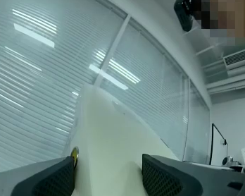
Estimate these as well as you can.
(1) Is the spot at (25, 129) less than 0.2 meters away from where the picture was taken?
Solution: no
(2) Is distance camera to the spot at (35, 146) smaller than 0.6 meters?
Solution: yes
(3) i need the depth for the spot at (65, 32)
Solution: 0.518 meters
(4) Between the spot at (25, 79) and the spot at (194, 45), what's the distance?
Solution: 2.791 meters
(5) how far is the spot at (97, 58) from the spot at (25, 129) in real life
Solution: 0.533 meters
